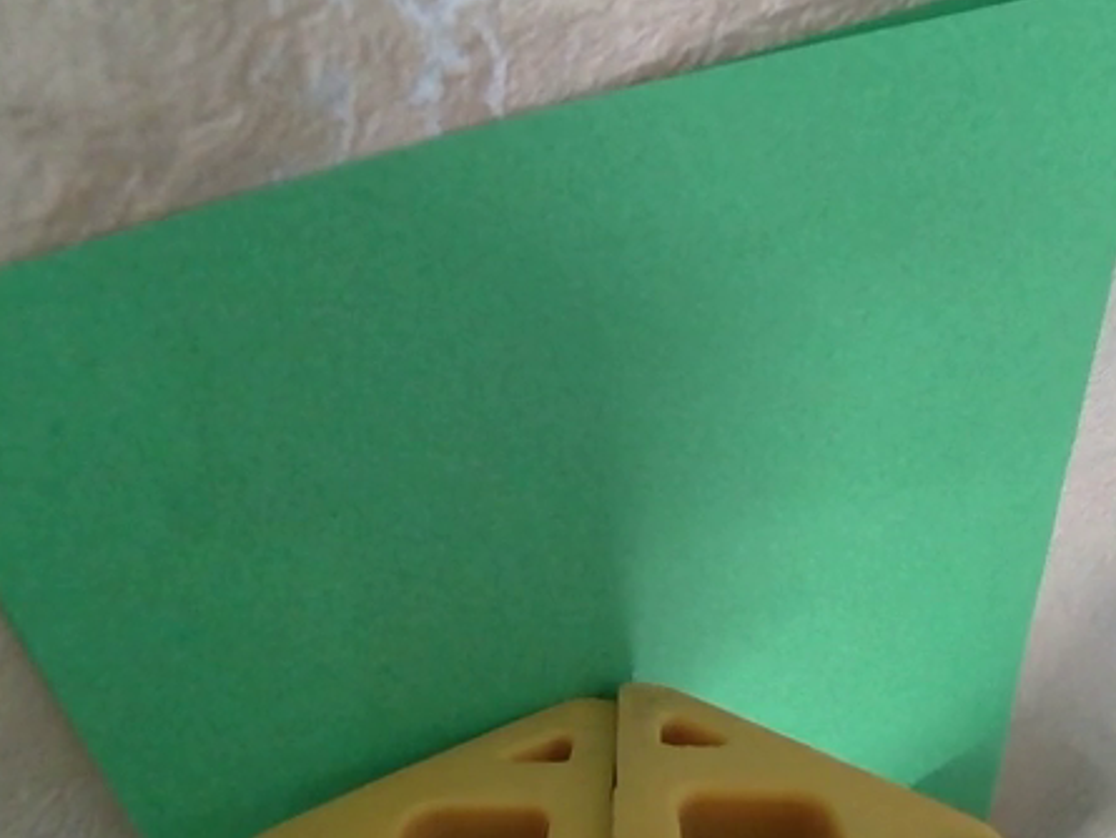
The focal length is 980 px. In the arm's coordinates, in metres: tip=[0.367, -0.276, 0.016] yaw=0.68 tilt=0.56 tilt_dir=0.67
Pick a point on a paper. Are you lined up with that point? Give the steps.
Paper: at (560, 357)
Spot straight below the gripper: (607, 731)
Offset right in the image ~ -0.007 m
Offset up in the image ~ 0.043 m
Image right, in the arm's axes = (cos(yaw), sin(yaw)) = (cos(0.68), sin(0.68)) = (0.778, 0.629)
Image up, in the arm's axes = (-sin(yaw), cos(yaw)) = (-0.629, 0.778)
Move = offset right * image right + offset up * image up = -0.007 * (0.778, 0.629) + 0.043 * (-0.629, 0.778) = (-0.032, 0.029) m
New position = tip + move = (0.367, -0.276) + (-0.032, 0.029) = (0.335, -0.247) m
Distance to move = sqrt((-0.032)**2 + 0.029**2) = 0.043 m
Lined up (within 0.02 m)? 0.043 >= 0.02, so no
